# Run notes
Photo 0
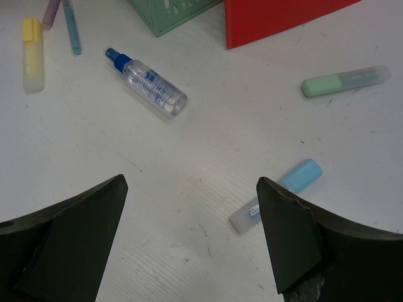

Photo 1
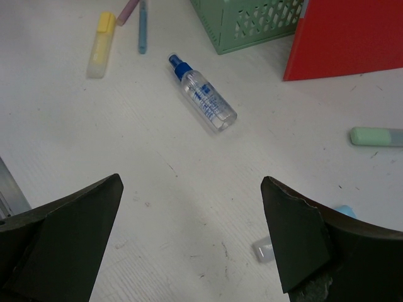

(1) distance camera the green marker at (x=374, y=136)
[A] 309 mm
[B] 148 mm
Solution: A
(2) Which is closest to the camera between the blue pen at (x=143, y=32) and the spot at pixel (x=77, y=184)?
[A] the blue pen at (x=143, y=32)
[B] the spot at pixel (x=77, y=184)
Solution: B
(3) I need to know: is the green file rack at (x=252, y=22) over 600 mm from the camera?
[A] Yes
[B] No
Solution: B
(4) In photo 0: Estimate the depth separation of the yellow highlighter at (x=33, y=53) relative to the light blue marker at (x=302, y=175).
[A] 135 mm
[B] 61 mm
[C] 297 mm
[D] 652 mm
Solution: B
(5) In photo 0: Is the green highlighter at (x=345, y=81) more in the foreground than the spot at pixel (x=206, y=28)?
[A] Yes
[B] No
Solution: A
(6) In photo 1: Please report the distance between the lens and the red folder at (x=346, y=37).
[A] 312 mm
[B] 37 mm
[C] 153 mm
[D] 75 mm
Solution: A
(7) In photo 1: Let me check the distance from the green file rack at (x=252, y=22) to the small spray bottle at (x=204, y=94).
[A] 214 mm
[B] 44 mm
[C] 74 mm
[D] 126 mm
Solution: D
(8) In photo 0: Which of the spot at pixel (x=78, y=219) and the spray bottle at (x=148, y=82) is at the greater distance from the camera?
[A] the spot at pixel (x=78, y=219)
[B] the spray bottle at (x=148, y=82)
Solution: B
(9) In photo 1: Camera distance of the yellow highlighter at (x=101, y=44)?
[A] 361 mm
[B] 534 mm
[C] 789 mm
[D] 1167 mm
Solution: A
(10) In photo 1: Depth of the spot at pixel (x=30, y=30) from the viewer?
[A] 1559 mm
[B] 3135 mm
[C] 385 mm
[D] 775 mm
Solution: C
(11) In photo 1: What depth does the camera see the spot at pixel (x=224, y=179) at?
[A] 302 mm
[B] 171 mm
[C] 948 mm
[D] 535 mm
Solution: A
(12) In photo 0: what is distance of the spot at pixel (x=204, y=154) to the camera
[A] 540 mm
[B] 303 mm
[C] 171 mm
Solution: B
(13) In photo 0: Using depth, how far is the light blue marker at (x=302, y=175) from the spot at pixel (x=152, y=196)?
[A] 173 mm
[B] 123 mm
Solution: A
